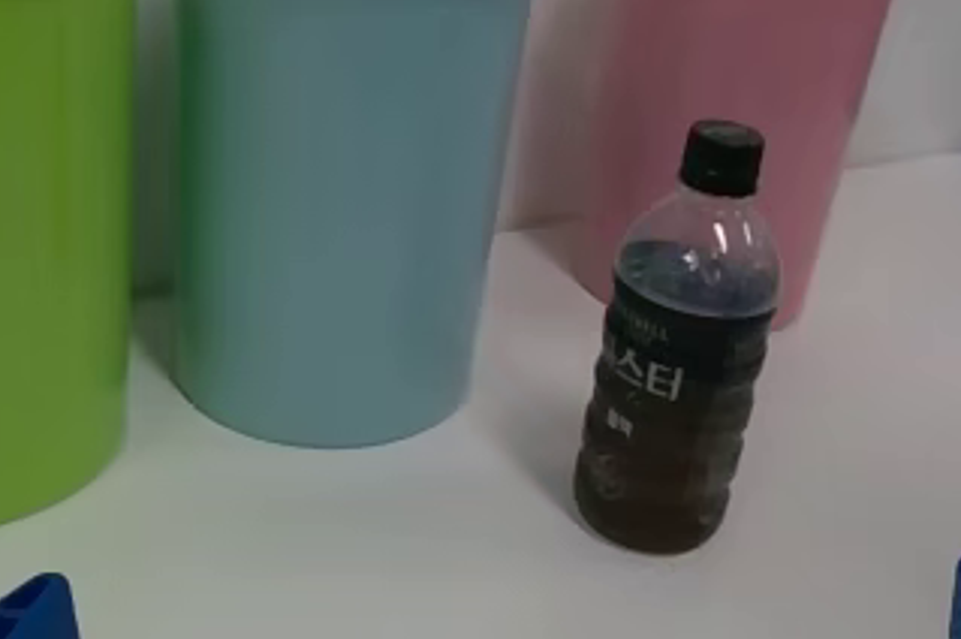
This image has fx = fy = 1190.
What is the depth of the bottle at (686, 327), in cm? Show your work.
True span ≈ 17.4 cm
Endpoints: (642, 550), (728, 122)
Span in the image = √((728 − 642)² + (550 − 122)²) = 437 px
Distance from the camera = focal length × true span ÷ span in the image = 1190 × 17.4 ÷ 437 = 47.4 cm
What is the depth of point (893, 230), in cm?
85.0
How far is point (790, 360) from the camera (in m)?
0.645
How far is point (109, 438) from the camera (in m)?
0.473
